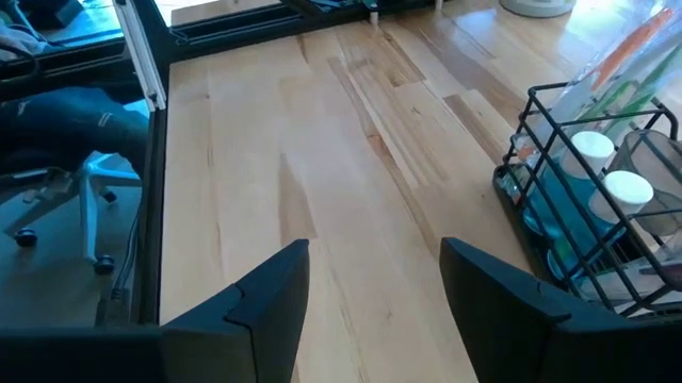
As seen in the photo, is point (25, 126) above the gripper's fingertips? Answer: Yes
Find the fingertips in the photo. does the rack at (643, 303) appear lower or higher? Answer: Lower
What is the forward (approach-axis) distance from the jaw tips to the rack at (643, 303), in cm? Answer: 4.2 centimeters
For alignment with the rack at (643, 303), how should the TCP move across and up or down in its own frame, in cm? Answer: Right 13.5 centimeters; down 5.5 centimeters
